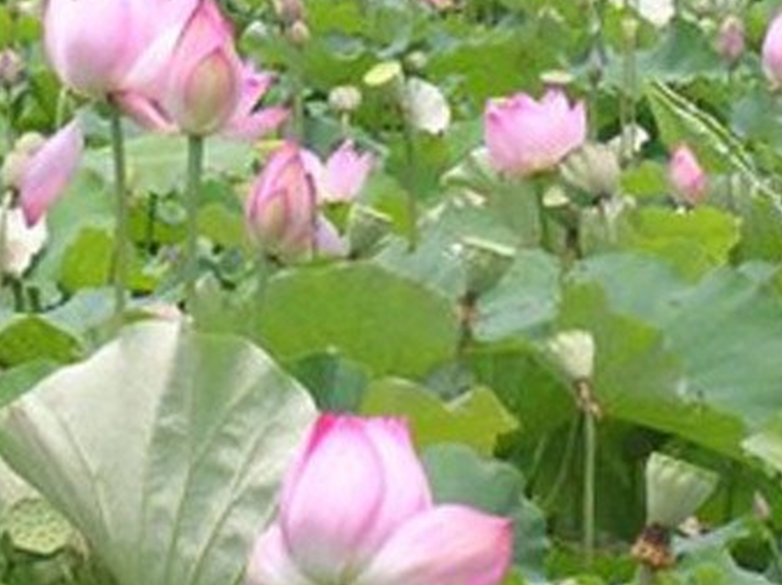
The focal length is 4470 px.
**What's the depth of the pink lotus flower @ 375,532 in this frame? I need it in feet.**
10.7 ft

